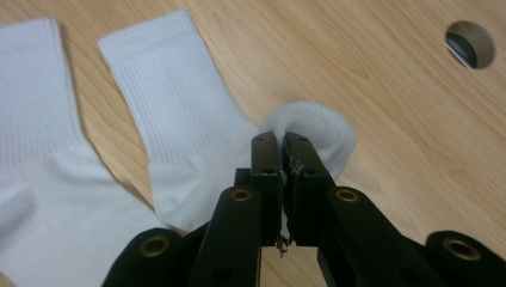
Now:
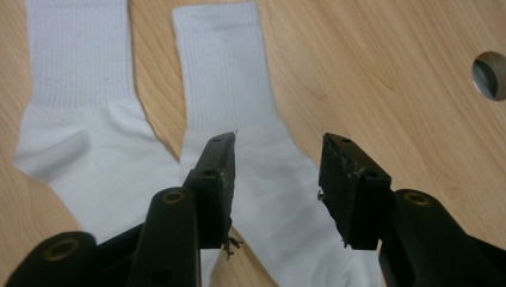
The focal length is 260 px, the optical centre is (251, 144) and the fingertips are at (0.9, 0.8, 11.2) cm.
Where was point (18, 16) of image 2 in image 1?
out of view
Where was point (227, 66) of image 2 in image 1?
[175, 83]
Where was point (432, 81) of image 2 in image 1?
[408, 62]
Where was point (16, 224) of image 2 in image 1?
out of view
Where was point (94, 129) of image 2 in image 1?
[40, 185]
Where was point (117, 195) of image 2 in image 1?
[77, 256]
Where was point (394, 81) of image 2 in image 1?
[367, 69]
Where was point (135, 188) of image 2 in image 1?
[98, 243]
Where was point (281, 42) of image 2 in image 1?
[237, 51]
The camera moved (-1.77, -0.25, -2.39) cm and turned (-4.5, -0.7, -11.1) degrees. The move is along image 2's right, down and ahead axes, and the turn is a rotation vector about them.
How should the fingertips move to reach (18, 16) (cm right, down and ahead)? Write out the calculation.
Same point in image 1: out of view, so can't triangulate
Depth by eye ≈ 19.3 cm
Right of the camera = (x − centre x) × depth / focal length = (18 − 251) × 19.3 / 260 = -17.3 cm
Down from the camera = (y − centre y) × depth / focal length = (16 − 144) × 19.3 / 260 = -9.5 cm
From the fingertips = (right, down, depth) − fingertips = (-17.3, -9.5, 19.3) − (0.9, 0.8, 11.2) = (-18.2, -10.3, 8.1) cm
Between the fingers? no
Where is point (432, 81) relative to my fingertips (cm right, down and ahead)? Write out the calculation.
Same point in image 1: (408, 62)
Lens distortion: small
Corrected for the turn = (408, 62) rotated by (4.5, 0.7, 11.1) degrees = (431, 72)
Shift in y = 72 − 81 = -9 px, too small to triangulate
Depth by eye ≈ 23.8 cm
Right of the camera = (x − centre x) × depth / focal length = (432 − 251) × 23.8 / 260 = 16.6 cm
Down from the camera = (y − centre y) × depth / focal length = (81 − 144) × 23.8 / 260 = -5.8 cm
From the fingertips = (right, down, depth) − fingertips = (16.6, -5.8, 23.8) − (0.9, 0.8, 11.2) = (15.7, -6.6, 12.6) cm
Between the fingers? no
